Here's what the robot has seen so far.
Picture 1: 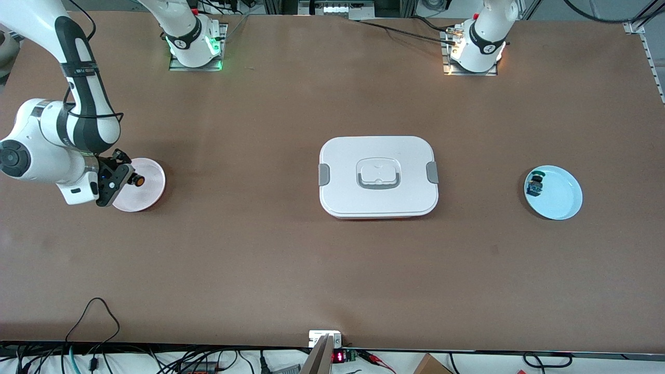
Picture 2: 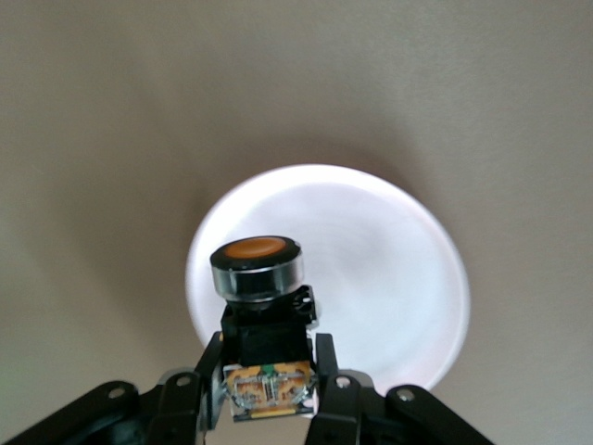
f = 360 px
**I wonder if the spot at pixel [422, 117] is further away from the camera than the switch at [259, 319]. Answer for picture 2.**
yes

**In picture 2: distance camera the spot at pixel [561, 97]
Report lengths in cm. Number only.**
19.2

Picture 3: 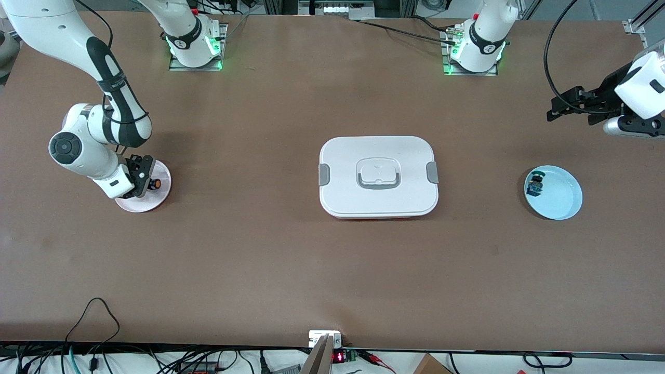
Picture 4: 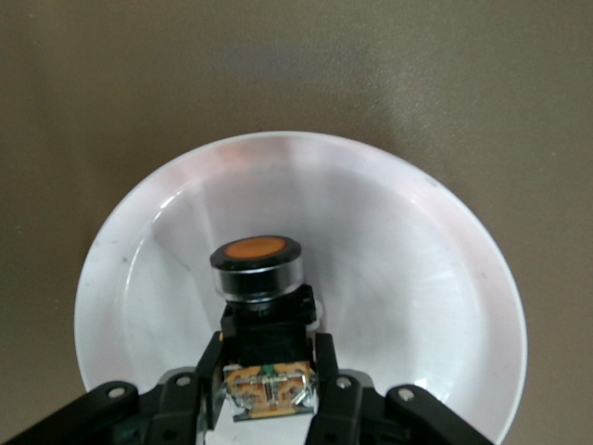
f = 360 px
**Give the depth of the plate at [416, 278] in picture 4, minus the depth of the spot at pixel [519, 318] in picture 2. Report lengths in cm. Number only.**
-7.9

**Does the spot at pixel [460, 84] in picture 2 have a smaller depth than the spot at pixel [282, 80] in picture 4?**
no

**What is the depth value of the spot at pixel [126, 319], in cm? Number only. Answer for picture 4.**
16.3

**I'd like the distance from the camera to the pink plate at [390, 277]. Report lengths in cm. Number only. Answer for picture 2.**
23.3

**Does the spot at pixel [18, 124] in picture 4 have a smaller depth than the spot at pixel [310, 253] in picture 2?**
yes

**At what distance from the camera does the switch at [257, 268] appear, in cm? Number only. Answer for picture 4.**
12.3

